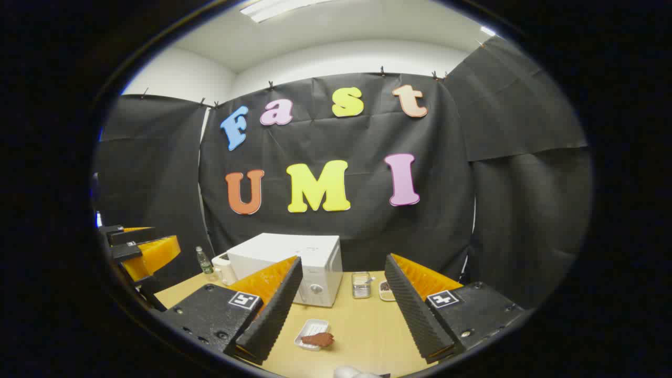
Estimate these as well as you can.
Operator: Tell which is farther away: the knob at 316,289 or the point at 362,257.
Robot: It would be the point at 362,257.
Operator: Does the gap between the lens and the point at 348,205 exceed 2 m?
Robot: no
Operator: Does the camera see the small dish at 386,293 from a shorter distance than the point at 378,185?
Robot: yes
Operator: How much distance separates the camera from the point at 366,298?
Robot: Depth: 54.6 cm.
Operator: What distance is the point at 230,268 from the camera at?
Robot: The point at 230,268 sits about 55.6 cm away.
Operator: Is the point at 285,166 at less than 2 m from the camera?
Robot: yes
